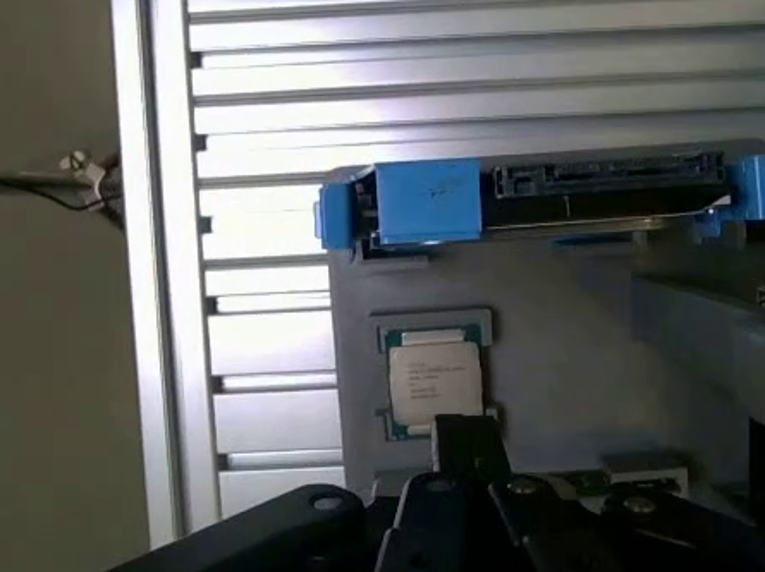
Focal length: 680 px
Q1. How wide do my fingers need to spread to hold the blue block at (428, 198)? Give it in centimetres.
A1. 2.5

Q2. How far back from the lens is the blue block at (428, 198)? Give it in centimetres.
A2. 16.7

